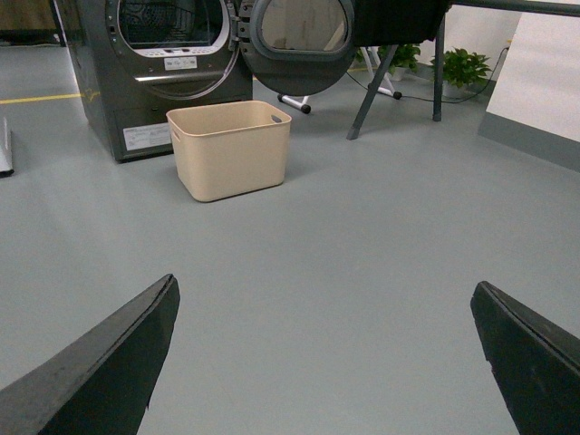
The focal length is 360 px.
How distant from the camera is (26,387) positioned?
6.1cm

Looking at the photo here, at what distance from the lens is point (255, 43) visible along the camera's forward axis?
1322 millimetres

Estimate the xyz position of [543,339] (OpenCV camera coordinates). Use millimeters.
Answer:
(54, 25, 75)

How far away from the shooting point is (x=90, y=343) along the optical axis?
72 mm

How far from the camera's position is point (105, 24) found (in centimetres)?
111.3

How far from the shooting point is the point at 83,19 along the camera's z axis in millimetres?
1085

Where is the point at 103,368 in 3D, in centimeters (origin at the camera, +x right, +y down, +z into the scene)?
(-3.5, 2.7, 6.7)

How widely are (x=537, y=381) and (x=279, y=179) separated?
4.169 ft

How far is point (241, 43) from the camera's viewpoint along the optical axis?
1350 millimetres

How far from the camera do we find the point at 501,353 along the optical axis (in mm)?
87

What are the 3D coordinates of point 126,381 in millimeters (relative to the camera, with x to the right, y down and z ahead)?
(-34, 33, 75)

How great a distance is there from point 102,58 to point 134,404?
1.34 m

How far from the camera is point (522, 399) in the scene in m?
0.08

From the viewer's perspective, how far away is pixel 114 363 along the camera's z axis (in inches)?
2.78
